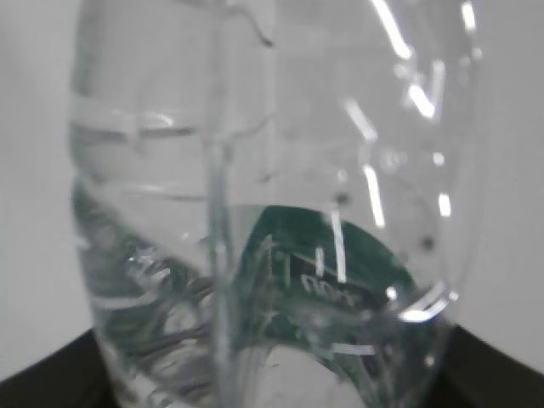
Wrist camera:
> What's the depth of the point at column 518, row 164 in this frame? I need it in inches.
Along the camera's viewing axis, the point at column 518, row 164 is 10.4 in out.
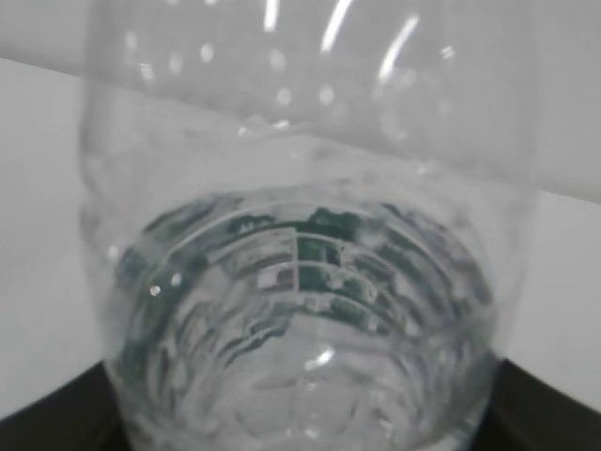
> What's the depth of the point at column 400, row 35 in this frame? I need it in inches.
Along the camera's viewing axis, the point at column 400, row 35 is 16.1 in out.
